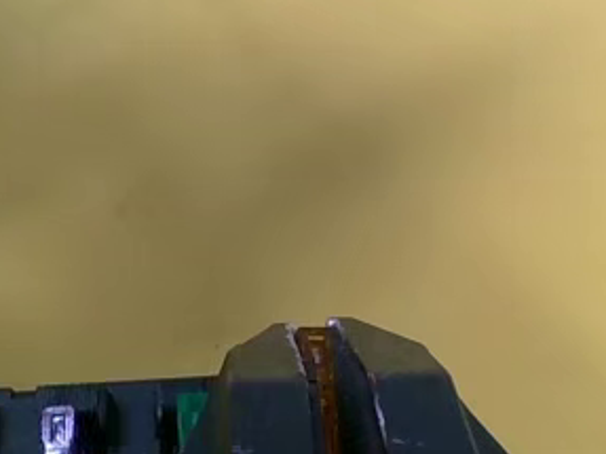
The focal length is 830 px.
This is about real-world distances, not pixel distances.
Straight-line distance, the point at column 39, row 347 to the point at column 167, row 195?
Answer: about 4.3 cm
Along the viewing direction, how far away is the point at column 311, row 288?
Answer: about 16.4 cm
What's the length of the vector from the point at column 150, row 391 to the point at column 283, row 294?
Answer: about 5.1 cm
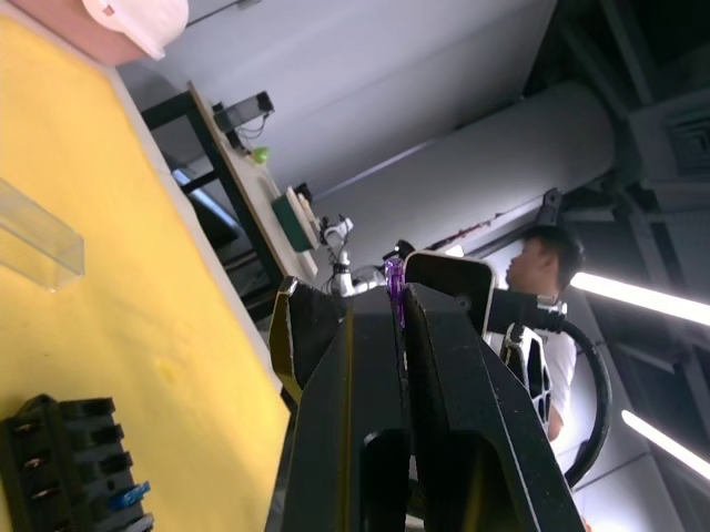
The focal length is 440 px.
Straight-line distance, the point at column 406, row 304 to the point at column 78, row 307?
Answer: about 27.3 cm
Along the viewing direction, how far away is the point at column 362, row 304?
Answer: about 8.1 cm
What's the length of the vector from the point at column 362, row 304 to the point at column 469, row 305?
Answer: about 12.0 cm
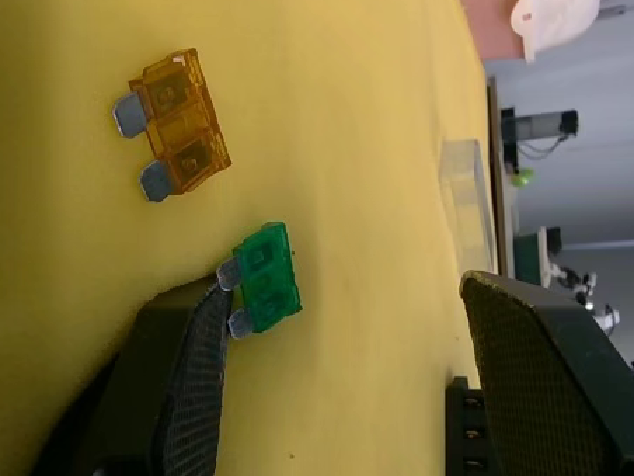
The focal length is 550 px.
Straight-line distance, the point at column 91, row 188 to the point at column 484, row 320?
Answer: about 6.5 cm
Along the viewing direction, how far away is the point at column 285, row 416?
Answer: about 11.3 cm
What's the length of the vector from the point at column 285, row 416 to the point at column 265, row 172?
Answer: about 5.1 cm
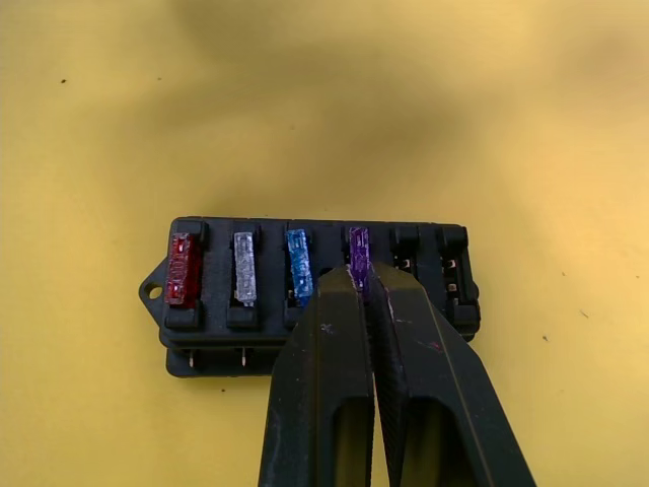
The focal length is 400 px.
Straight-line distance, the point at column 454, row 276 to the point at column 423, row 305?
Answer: about 5.7 cm
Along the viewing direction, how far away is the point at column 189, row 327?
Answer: about 10.8 cm
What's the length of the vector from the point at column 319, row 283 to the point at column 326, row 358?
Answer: about 2.3 cm
